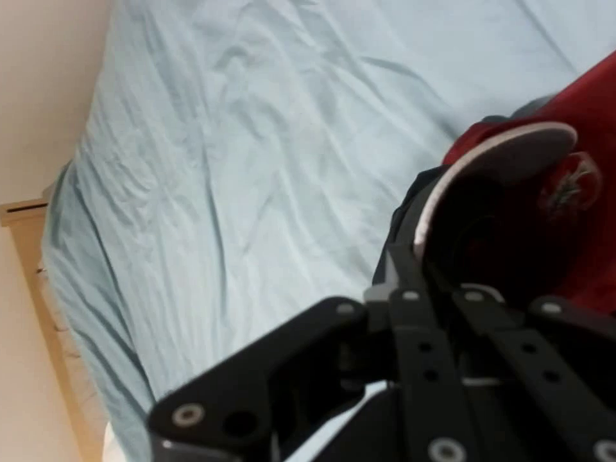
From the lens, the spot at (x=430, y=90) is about 42.3 cm away.
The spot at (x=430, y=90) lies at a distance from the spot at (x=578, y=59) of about 13.1 cm.
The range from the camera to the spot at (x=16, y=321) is 164.7 cm.
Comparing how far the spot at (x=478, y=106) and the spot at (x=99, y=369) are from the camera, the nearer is the spot at (x=478, y=106).
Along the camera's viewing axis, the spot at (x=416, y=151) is 45.2 cm out.
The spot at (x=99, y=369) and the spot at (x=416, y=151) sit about 122.6 cm from each other.
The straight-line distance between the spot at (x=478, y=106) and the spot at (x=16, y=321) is 173.8 cm.
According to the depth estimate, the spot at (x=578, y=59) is 31.6 cm from the camera.
